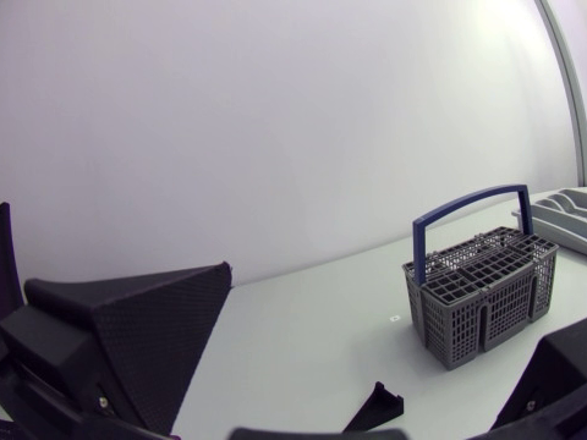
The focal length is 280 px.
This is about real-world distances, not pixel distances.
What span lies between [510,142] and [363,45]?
68.4 cm

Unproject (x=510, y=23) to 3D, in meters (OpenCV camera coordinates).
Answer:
(0.941, -0.854, 0.696)

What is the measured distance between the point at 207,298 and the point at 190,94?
2.670 ft

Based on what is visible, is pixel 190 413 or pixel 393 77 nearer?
pixel 190 413

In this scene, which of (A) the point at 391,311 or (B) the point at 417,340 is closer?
(B) the point at 417,340

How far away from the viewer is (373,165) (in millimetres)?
802

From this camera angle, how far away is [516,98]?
0.77 m

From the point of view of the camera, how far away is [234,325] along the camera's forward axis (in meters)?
0.60

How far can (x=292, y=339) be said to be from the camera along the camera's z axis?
1.645 feet

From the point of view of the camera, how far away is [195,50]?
70.5 centimetres

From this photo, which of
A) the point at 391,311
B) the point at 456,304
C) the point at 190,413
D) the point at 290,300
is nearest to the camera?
the point at 456,304

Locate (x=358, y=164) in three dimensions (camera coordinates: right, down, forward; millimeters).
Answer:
(195, -166, 799)

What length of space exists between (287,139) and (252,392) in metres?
0.65

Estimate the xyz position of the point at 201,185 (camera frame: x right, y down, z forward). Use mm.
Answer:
(-276, -100, 790)

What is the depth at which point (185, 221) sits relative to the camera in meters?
0.81

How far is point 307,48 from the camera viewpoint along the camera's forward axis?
0.72 m

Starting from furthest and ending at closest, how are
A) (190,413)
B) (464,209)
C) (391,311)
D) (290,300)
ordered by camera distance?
(464,209) → (290,300) → (391,311) → (190,413)

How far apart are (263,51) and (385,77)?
1.272ft

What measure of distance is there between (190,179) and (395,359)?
2.321 ft

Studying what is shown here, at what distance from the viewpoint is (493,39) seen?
717mm

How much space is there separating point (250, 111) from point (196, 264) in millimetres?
495

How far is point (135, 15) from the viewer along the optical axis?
25.83 inches

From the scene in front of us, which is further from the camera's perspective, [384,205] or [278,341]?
[384,205]
